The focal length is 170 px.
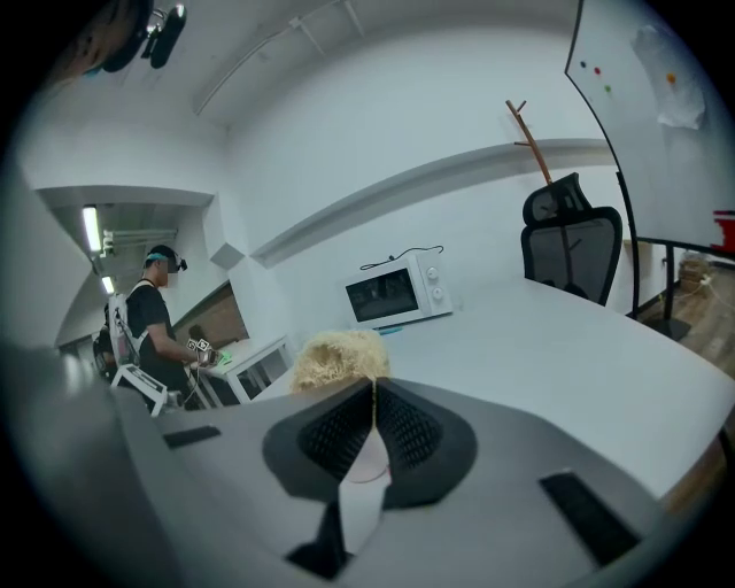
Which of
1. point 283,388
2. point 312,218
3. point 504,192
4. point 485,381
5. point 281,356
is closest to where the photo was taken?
point 485,381

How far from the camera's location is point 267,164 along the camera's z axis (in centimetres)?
106.2

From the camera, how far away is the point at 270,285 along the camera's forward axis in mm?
1385

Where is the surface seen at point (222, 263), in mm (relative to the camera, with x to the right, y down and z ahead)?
(-1374, -255, 1289)

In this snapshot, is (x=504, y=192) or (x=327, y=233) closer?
(x=504, y=192)

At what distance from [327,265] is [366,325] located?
2.213 feet

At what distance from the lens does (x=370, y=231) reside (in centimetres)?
107.2

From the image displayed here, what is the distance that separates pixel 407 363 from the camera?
0.404m

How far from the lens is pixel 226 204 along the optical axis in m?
1.128

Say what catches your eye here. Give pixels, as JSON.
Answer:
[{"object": "scrubber", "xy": [340, 358]}]

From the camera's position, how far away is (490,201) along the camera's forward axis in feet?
2.615

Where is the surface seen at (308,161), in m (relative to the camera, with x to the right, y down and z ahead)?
(-0.428, -0.878, 0.968)

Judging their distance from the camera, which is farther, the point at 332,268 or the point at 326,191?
the point at 332,268

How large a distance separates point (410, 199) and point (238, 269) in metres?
1.502

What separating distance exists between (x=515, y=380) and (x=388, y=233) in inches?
38.20

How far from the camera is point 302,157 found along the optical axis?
0.975 meters

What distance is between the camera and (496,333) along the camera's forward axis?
373mm

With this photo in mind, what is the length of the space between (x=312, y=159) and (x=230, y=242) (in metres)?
0.904
